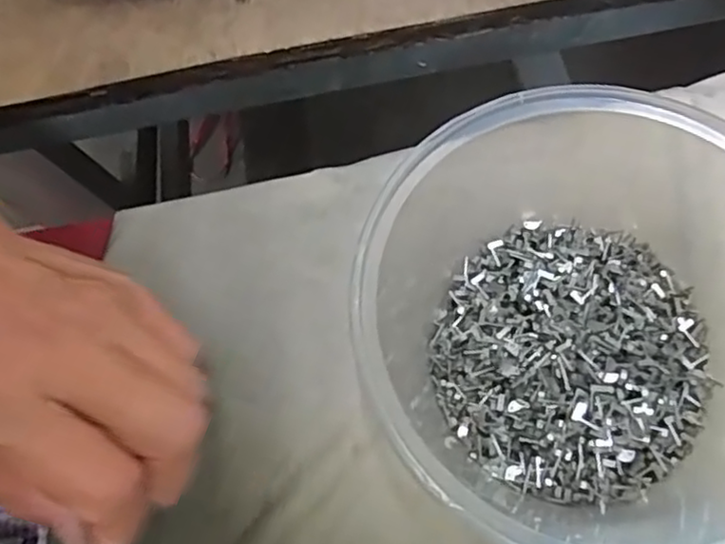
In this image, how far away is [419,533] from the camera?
0.765ft

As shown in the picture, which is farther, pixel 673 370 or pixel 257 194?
pixel 257 194

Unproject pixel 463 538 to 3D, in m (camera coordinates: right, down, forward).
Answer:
(0.034, 0.088, 0.231)

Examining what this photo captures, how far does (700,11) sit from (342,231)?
0.738 feet

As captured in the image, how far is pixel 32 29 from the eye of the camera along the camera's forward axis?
0.308 m

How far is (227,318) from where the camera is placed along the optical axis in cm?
26.4

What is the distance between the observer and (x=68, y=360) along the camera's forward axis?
19.7cm

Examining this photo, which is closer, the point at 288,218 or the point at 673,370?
the point at 673,370

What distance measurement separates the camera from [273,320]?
0.263 metres

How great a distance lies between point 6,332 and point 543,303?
0.566ft

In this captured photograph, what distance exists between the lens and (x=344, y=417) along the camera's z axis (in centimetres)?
24.7

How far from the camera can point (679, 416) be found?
231 millimetres

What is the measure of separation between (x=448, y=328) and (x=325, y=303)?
0.049m

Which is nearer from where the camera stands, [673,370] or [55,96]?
[673,370]

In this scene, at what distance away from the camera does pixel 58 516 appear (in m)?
0.208

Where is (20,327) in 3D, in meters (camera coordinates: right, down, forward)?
(-0.097, 0.015, 0.198)

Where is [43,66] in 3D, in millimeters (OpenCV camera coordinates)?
(-142, -92, 297)

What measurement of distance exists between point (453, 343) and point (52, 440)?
0.136 meters

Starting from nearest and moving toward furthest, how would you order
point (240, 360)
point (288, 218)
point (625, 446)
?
point (625, 446), point (240, 360), point (288, 218)

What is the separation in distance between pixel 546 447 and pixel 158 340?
136mm

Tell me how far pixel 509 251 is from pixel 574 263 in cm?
2.5

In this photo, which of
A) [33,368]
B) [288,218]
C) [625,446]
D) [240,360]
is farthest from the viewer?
[288,218]

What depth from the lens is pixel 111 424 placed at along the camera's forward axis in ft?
0.644
